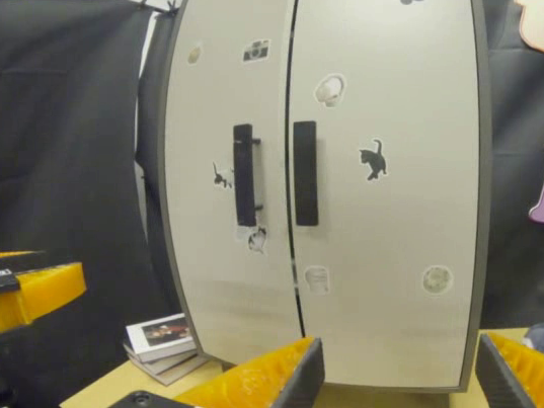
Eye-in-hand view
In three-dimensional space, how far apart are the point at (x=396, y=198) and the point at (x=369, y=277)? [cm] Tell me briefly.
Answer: About 12.4 cm, straight-line.
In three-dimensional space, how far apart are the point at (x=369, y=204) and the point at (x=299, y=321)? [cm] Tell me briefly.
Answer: About 23.0 cm, straight-line.
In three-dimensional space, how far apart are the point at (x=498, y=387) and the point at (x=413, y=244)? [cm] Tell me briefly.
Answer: About 31.0 cm, straight-line.
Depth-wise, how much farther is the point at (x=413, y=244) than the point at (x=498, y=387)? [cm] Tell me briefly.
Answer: Roughly 29.3 cm.
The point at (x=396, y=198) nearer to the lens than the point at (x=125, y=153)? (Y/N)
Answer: Y
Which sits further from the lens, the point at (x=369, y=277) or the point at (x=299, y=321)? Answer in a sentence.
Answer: My answer is the point at (x=299, y=321).
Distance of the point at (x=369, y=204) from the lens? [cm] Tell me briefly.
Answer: Close to 38.2 cm.
